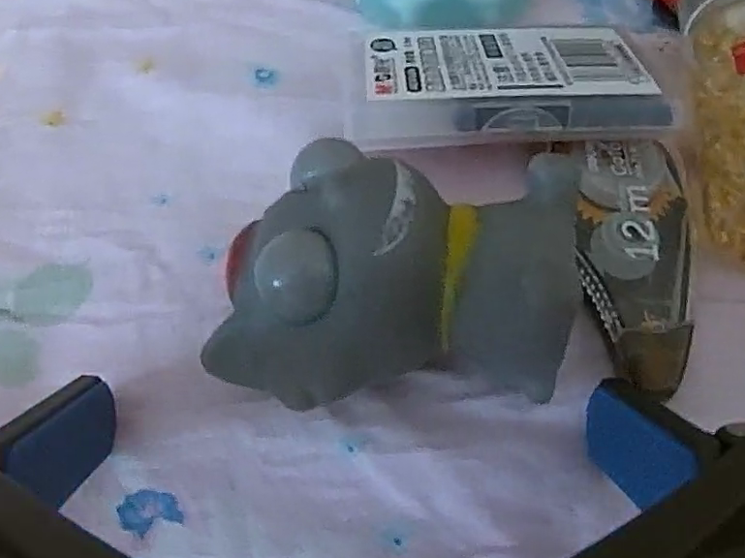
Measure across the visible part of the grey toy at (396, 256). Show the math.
Actual size ≈ 4.2 cm
Endpoints: (387, 380), (403, 163)
Apparent size = sqrt((403 - 387)^2 + (380 - 163)^2) = 218 px
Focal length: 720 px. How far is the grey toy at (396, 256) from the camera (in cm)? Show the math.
Depth = focal length * actual size / apparent size = 720 * 4.2 / 218 = 13.9 cm
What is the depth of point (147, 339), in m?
0.16
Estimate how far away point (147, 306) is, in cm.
16.6
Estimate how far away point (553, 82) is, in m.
0.18
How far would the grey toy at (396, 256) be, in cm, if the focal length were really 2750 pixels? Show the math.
Depth = focal length * actual size / apparent size = 2750 * 4.2 / 218 = 53.0 cm
